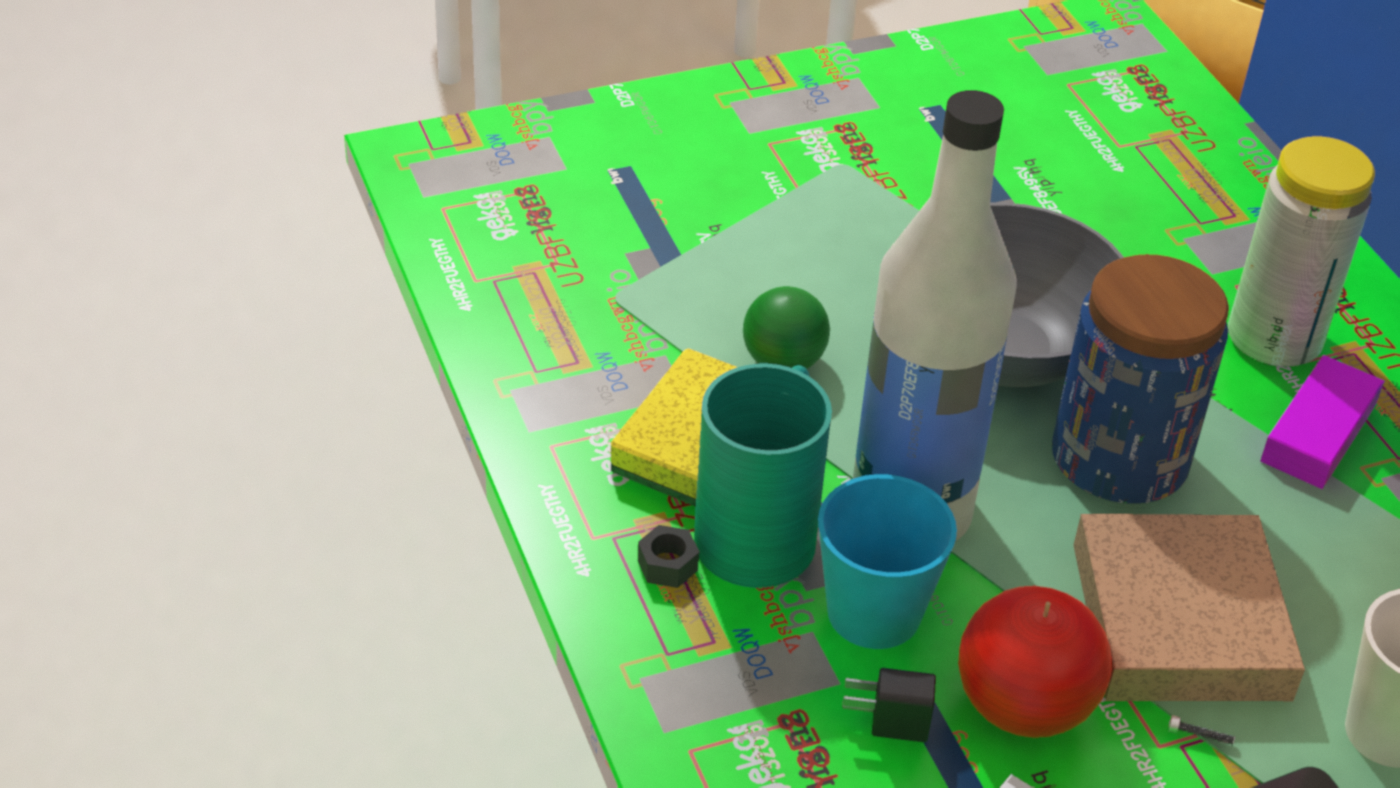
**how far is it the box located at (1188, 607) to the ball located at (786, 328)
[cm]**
roughly 31 cm

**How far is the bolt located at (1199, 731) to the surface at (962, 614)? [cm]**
roughly 15 cm

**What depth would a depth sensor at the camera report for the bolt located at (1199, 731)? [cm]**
roughly 119 cm

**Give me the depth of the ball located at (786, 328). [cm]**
roughly 136 cm

